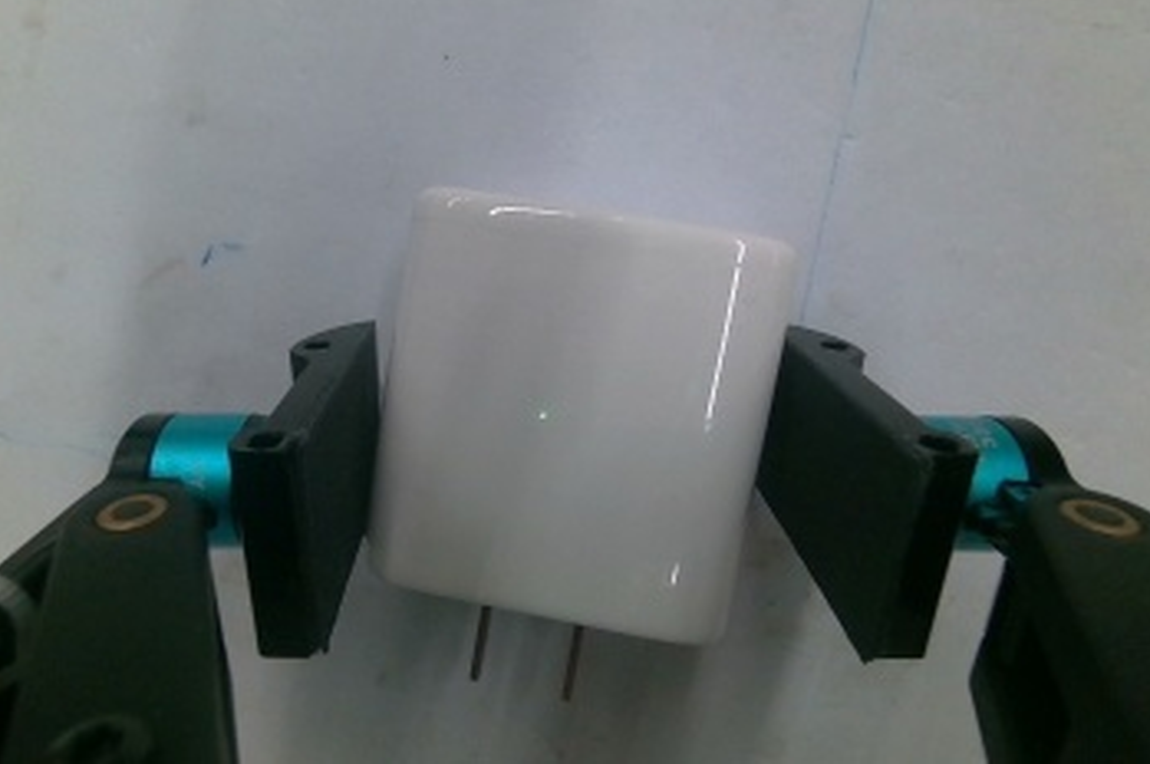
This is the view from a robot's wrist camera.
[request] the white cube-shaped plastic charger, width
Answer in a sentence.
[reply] The real-world width of the white cube-shaped plastic charger is close to 4.3 centimeters.
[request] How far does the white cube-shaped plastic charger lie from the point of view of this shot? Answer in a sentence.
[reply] The depth of the white cube-shaped plastic charger is 8.0 centimeters.
